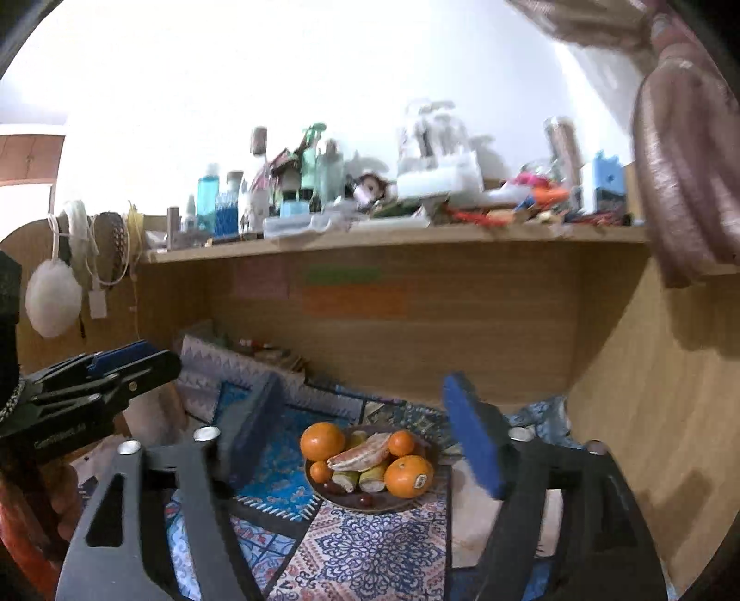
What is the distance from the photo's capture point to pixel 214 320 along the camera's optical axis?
626 millimetres

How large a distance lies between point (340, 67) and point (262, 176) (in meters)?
0.35

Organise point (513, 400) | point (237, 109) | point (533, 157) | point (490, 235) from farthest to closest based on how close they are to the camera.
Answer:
point (237, 109) → point (513, 400) → point (533, 157) → point (490, 235)

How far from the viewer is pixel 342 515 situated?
0.962ft

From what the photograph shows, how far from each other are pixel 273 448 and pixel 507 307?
46.1 cm

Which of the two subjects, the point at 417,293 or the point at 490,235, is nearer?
the point at 490,235

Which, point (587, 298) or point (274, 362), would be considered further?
point (274, 362)

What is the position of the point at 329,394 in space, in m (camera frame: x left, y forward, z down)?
(0.062, 0.517, 0.165)

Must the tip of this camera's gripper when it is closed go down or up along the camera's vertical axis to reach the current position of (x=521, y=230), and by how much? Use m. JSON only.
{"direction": "up", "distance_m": 0.105}

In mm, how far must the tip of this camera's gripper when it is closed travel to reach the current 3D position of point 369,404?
413

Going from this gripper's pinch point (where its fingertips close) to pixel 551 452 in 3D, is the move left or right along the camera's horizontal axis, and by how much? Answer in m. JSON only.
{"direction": "right", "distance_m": 0.056}

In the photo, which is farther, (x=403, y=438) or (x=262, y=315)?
(x=262, y=315)

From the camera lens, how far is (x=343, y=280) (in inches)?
20.31

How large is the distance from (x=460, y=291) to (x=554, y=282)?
170 millimetres

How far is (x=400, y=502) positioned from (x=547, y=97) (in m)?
0.71

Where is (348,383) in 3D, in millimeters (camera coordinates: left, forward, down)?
(27, 553, 154)

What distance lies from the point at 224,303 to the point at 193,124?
51.9 cm

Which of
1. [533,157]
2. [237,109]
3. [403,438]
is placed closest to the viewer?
[403,438]

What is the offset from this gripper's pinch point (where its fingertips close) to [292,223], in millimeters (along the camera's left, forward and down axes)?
(74, 152, -122)

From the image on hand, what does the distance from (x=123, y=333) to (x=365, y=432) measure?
0.47 meters

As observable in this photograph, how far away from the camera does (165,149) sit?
0.61m

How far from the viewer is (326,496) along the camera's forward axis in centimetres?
31.0

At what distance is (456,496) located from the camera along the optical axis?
309 millimetres

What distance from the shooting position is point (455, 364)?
484 mm

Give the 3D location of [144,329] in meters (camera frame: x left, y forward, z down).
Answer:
(0.417, 0.430, 0.046)

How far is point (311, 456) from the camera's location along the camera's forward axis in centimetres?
36.0

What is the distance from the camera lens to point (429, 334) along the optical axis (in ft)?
1.60
